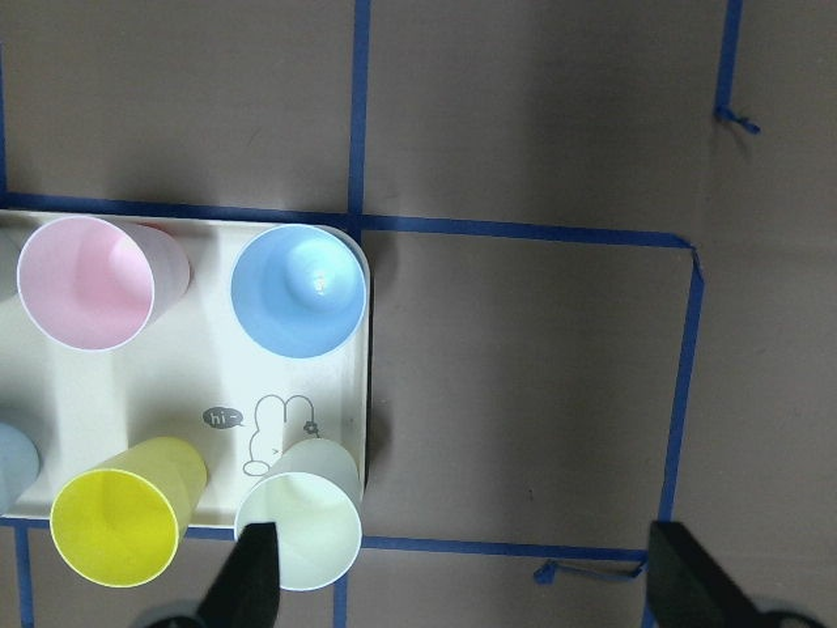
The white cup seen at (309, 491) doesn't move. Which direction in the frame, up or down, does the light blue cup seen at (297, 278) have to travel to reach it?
down
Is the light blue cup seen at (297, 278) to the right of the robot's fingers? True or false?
False
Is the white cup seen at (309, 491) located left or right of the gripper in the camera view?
left
